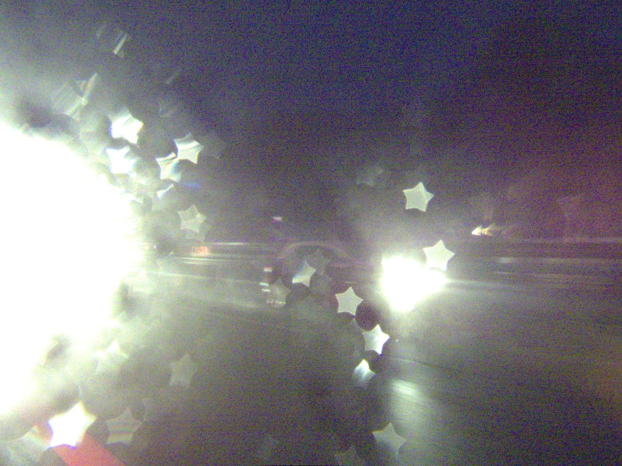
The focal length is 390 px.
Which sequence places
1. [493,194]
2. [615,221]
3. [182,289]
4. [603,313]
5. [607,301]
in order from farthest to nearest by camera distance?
[493,194], [615,221], [182,289], [607,301], [603,313]

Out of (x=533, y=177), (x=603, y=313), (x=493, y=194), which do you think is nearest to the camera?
(x=603, y=313)

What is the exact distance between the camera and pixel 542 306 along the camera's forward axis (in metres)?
8.09

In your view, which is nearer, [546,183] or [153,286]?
[153,286]

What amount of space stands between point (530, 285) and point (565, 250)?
2.43 meters

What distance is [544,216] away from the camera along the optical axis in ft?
94.9

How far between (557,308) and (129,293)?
34.7ft

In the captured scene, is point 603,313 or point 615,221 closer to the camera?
point 603,313

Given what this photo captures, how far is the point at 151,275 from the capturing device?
18062mm

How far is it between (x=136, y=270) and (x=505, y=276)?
1710 cm

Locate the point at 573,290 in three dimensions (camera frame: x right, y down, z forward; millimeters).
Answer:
(5443, 1160, 8187)

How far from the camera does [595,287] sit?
7.86m

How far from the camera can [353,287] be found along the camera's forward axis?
25.7 ft

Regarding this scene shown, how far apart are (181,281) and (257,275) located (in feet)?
24.0

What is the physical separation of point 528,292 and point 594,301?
1214mm

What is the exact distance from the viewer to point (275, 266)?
26.4 feet

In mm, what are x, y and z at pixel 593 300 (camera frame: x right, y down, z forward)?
(5866, 1365, 8232)

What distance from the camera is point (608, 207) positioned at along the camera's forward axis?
24.0 m

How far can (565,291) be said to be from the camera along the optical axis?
27.8ft

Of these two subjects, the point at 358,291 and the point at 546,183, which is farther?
the point at 546,183

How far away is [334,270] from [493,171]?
27484mm

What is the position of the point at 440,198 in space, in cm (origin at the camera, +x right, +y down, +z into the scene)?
(1288, -340, 3918)

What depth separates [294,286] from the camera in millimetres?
7636
